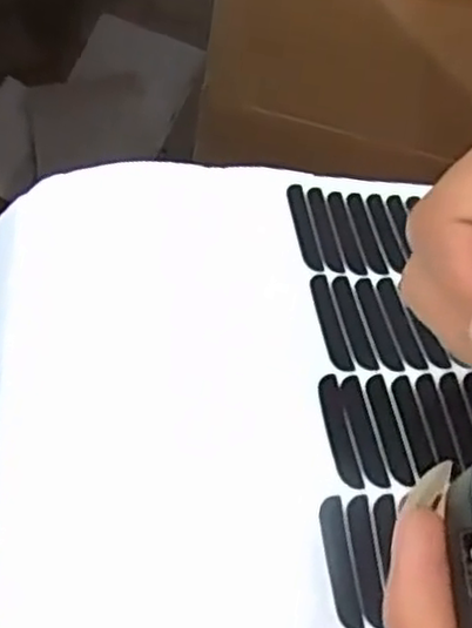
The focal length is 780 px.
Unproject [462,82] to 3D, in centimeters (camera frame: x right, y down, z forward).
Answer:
(16.3, -17.2, 59.3)

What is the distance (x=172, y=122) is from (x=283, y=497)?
2.940 ft

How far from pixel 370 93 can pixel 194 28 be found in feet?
2.14

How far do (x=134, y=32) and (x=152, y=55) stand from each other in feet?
0.22

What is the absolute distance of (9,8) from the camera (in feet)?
3.60

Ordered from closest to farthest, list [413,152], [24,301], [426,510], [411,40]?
[426,510] < [24,301] < [411,40] < [413,152]

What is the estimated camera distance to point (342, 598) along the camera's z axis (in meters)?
0.24

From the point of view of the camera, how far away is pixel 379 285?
297 mm

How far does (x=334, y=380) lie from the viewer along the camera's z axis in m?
0.27

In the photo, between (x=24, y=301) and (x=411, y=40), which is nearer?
(x=24, y=301)

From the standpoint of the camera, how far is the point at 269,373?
269 mm

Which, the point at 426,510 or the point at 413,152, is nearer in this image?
the point at 426,510

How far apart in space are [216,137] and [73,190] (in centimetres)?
43.5

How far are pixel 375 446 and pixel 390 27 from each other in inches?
15.57

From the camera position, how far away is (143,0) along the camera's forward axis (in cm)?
114.2

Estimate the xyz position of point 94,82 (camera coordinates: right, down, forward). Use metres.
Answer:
(-0.200, -0.327, 1.052)

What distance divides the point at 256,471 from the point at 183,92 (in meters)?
0.89

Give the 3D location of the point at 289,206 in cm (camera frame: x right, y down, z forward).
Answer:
(1.9, -4.2, 29.7)

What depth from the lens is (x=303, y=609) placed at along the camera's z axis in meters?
0.23

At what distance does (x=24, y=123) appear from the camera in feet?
3.56

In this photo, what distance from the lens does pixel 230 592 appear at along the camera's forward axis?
233 millimetres

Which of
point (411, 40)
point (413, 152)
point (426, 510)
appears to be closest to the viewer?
point (426, 510)
